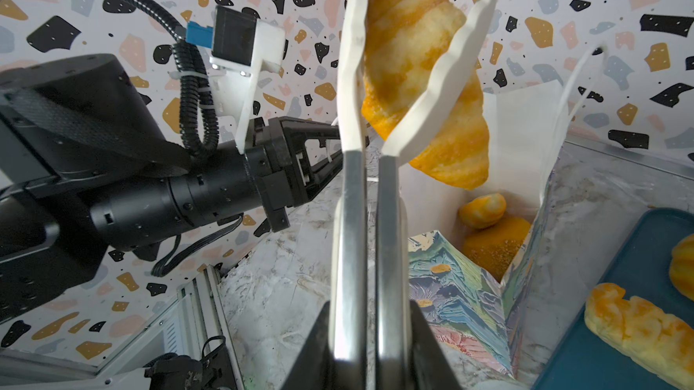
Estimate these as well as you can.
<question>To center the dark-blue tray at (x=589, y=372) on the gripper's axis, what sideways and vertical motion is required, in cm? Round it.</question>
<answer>The gripper should go 26 cm right and 25 cm down.</answer>
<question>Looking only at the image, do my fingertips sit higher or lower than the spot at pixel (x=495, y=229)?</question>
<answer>In the image, the fingertips appear lower than the spot at pixel (x=495, y=229).</answer>
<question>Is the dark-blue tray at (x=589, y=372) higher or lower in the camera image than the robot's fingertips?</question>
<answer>In the camera image, the dark-blue tray at (x=589, y=372) appears lower than the robot's fingertips.</answer>
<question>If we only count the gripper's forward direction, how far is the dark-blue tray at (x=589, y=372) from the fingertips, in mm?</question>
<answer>Something like 108 mm.</answer>
